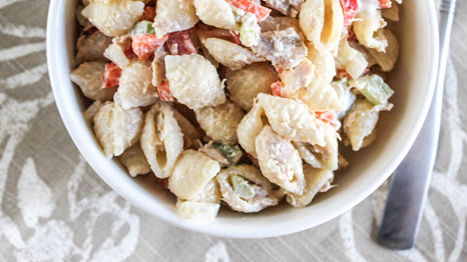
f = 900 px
true length of the pasta shell located at (x=161, y=139): 29 mm
the pasta shell located at (x=161, y=139) width across: 16 mm
the green celery piece located at (x=374, y=89) width, estimated: 10 mm
the pasta shell located at (x=161, y=139) z distance from camera: 340 mm
